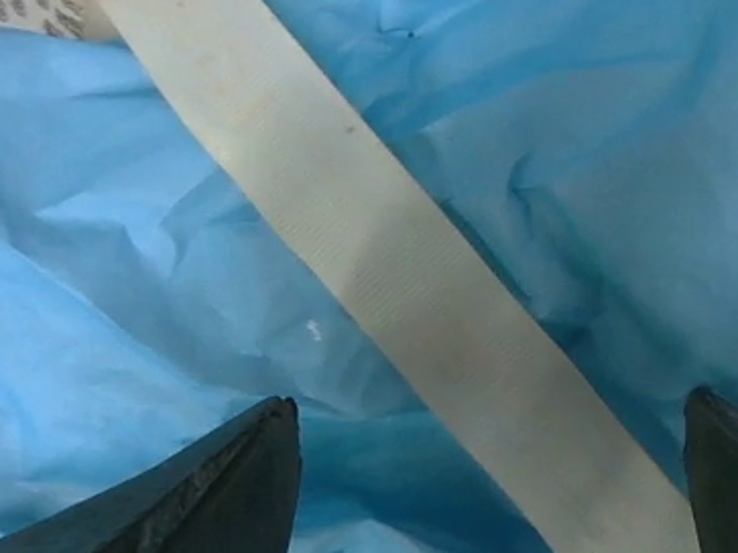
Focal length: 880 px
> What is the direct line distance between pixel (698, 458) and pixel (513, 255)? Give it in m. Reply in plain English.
In the real scene, pixel (698, 458) and pixel (513, 255) are separated by 0.045 m, point to point.
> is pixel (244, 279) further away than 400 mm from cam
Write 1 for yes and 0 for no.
0
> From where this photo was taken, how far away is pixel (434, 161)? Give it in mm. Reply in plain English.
In this image, the depth of pixel (434, 161) is roughly 156 mm.
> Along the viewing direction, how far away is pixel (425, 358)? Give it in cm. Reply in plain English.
From where the picture was taken, pixel (425, 358) is about 15.5 cm away.
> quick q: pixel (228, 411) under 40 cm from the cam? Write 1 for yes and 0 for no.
1
